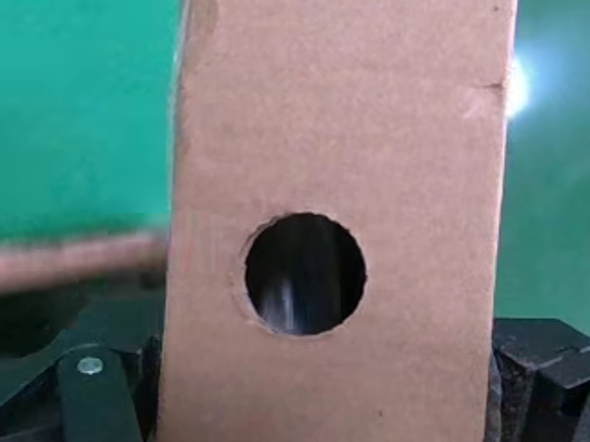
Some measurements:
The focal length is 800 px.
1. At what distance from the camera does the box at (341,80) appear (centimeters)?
11.5 centimeters
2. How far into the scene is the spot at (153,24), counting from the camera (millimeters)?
633 millimeters
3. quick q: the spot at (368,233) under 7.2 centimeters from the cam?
Nope
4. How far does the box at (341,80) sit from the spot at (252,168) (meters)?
0.018 meters
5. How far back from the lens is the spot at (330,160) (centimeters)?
11.4 centimeters
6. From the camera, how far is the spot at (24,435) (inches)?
4.2 inches
